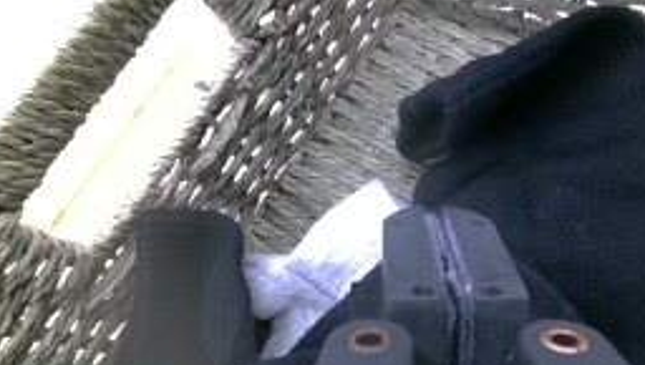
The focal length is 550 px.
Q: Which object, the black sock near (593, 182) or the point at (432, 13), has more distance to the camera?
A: The point at (432, 13).
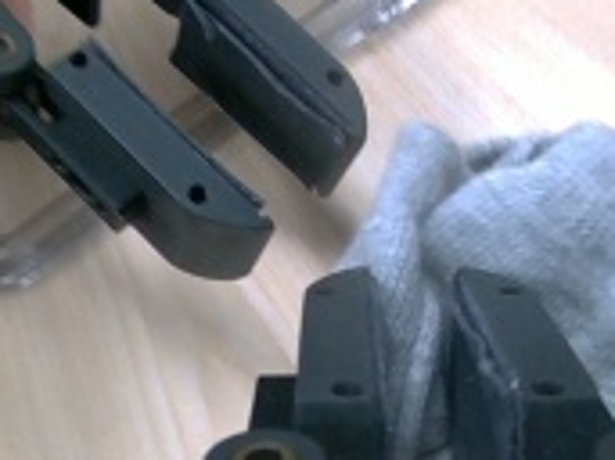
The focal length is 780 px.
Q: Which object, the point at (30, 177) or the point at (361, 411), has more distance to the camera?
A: The point at (30, 177).
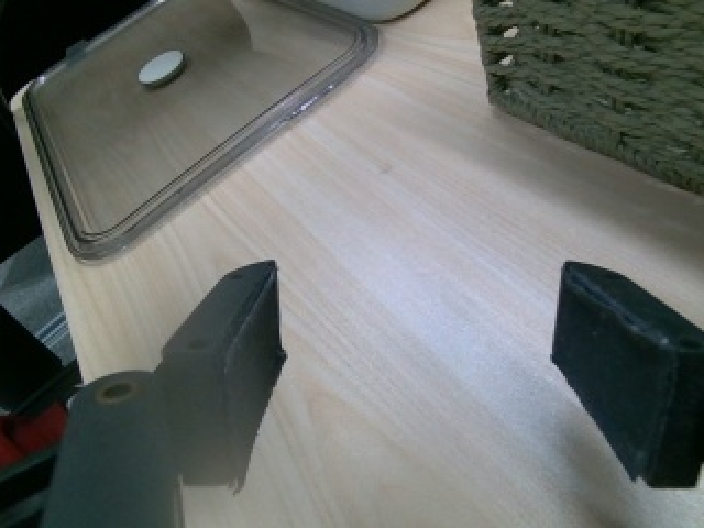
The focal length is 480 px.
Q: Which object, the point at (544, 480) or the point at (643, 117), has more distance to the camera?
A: The point at (643, 117).
